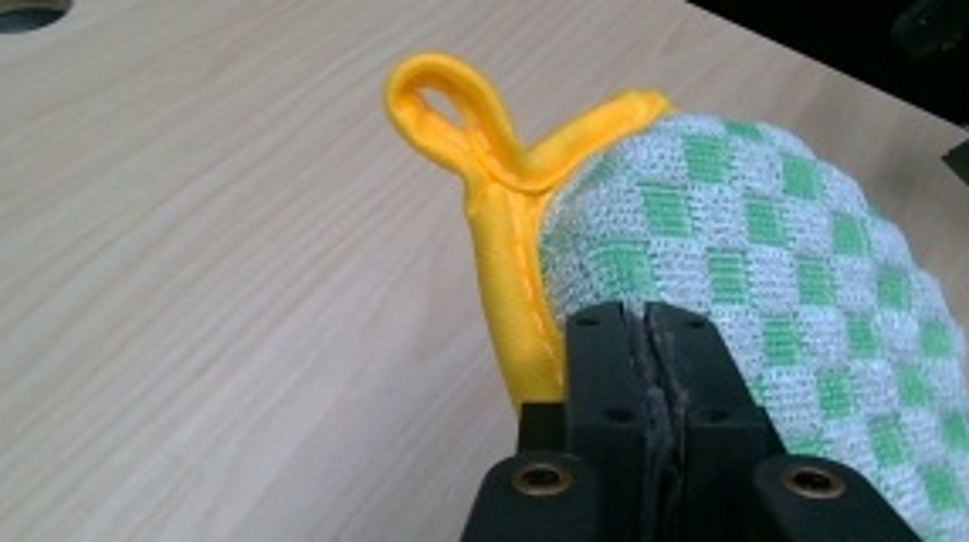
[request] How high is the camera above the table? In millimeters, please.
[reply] 230
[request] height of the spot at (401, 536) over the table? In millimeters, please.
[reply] 0
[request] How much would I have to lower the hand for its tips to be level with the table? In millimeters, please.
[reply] 137
